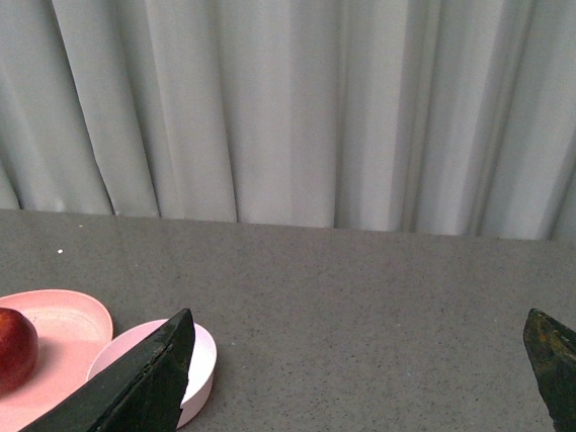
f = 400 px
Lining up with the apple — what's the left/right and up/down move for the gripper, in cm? 31.8 to the left, then 22.8 down
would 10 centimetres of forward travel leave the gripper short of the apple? Yes
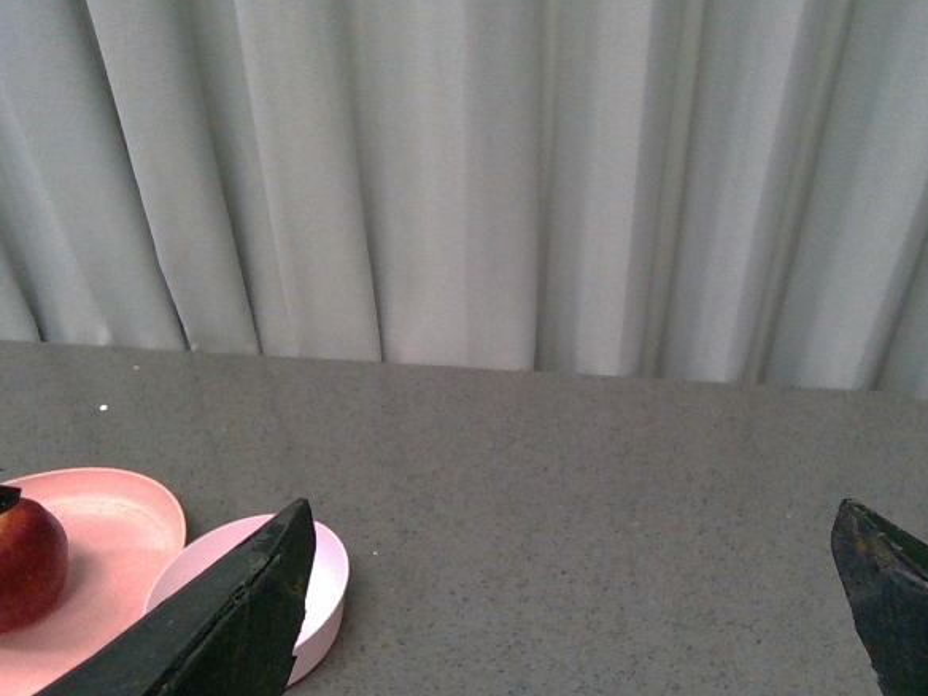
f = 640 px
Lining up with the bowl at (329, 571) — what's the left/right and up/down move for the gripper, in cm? 12.9 to the left, then 25.8 down
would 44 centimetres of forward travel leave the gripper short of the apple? No
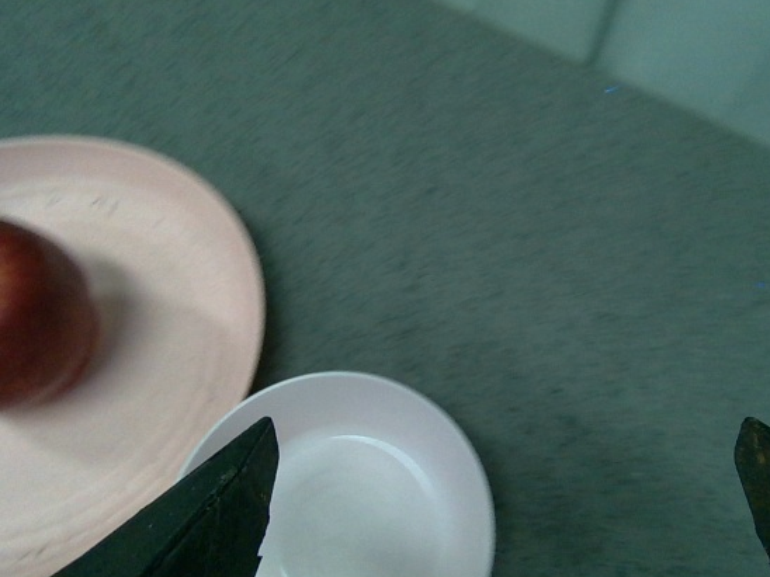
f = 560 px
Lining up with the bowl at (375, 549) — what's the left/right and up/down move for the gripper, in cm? 4.0 to the left, then 14.1 down
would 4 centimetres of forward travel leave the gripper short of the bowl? Yes
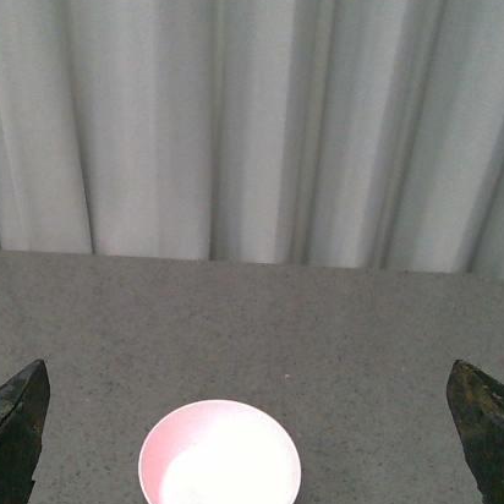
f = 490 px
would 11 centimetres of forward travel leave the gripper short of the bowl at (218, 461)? Yes
